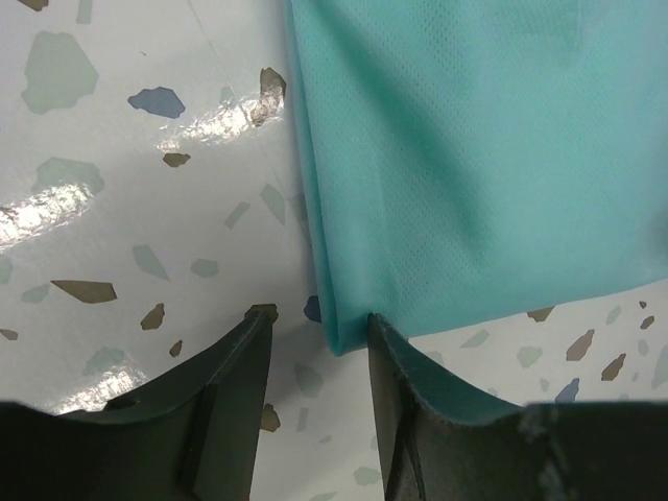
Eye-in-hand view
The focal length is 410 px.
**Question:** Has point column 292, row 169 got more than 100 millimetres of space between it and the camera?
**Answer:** yes

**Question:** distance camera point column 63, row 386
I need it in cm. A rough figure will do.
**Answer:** 13 centimetres

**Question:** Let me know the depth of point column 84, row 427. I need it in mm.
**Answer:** 42 millimetres

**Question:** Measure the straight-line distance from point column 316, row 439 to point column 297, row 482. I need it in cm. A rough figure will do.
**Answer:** 2 centimetres

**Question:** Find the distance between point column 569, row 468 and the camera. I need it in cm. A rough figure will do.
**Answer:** 3 centimetres

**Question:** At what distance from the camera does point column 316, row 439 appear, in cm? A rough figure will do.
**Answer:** 17 centimetres

